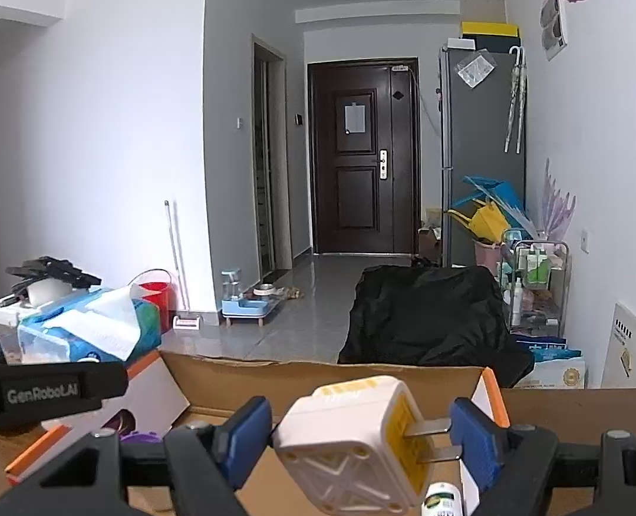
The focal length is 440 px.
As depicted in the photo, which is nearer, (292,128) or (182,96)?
(182,96)

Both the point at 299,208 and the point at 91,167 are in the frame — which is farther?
the point at 299,208

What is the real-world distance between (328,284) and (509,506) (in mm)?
3687

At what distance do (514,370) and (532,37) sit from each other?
213.8 centimetres

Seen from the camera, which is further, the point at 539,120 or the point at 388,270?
the point at 539,120

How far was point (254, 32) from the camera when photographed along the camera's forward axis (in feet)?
10.935

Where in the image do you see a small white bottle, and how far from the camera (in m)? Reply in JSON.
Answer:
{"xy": [442, 510], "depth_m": 0.246}

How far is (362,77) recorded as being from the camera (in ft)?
14.647

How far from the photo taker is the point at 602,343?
1277mm

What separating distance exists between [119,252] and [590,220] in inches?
114.11

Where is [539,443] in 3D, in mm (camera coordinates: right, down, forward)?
(46, 38, 77)

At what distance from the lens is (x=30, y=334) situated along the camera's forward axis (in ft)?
1.230

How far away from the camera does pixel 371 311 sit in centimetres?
142.1

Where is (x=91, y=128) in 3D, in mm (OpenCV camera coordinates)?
(-1670, -973, 2817)

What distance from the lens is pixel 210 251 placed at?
111.09 inches

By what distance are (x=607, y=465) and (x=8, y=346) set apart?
59.9cm

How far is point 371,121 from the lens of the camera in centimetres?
454.9

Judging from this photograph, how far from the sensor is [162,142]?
106.75 inches
